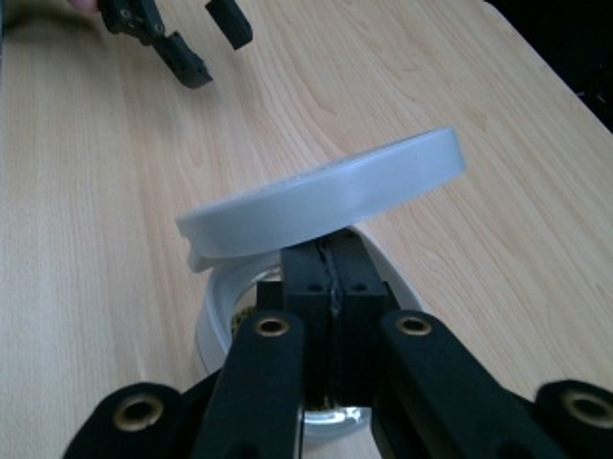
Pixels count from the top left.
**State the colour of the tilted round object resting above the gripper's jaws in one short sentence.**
The tilted round object is white.

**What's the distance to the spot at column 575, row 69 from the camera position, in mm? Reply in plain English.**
Around 1029 millimeters.

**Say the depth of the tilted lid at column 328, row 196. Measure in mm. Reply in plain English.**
Estimated at 82 millimeters.

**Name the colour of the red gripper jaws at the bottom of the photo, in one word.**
Black

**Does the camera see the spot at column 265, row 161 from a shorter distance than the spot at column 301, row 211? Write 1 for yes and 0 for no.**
0

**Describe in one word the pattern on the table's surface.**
Woodgrain

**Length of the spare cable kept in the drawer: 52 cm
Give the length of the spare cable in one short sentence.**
The spare cable is 52 cm long.

